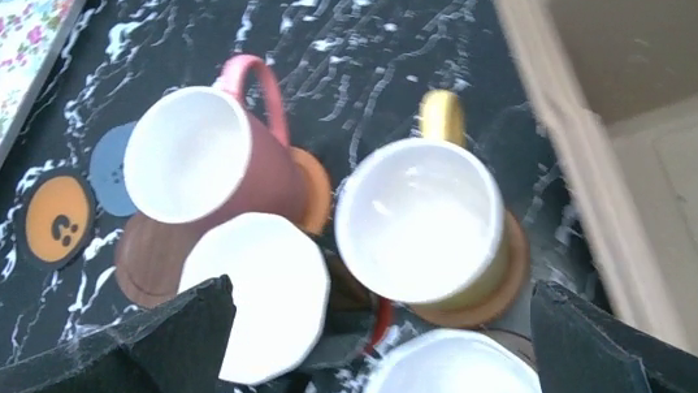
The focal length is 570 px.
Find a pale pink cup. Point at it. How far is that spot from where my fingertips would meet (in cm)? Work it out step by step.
Where the fingertips would meet: at (376, 292), depth ≈ 14.9 cm
Pale pink cup: at (208, 164), depth ≈ 31.7 cm
Ahead = object depth - fingertip depth = 31.7 - 14.9 = 16.8 cm
Right of the fingertips ≈ -10.4 cm
Down from the fingertips ≈ -5.2 cm
Total distance = sqrt(ahead^2 + right^2 + down^2) = sqrt(16.8^2 + (-10.4)^2 + (-5.2)^2) = 20.4 cm
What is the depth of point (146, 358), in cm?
9.8
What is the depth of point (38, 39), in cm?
53.0
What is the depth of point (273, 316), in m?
0.279
